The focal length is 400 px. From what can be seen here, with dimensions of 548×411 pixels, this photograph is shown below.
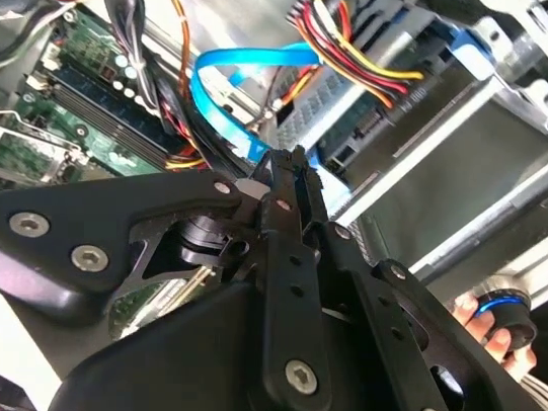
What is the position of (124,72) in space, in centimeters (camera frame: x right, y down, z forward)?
(-10.9, -9.6, 28.6)

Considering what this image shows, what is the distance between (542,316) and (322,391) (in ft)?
2.563

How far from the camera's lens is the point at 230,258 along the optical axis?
11.0 centimetres

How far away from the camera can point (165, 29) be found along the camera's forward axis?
0.936ft

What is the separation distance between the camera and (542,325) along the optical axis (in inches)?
26.96

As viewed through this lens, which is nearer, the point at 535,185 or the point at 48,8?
the point at 535,185

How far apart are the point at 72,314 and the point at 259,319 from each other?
32mm

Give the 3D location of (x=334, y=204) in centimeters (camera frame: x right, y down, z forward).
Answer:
(2.8, 0.0, 18.7)

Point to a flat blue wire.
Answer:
(241, 59)

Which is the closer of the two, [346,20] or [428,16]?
[428,16]

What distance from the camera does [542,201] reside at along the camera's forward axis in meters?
0.170

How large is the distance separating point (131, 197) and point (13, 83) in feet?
0.942

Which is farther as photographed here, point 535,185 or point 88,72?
point 88,72

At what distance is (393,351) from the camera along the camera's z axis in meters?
0.078

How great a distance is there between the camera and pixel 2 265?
63 millimetres

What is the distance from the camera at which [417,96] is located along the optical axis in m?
0.157

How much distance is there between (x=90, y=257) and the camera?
0.069 m

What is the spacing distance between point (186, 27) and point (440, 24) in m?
0.172
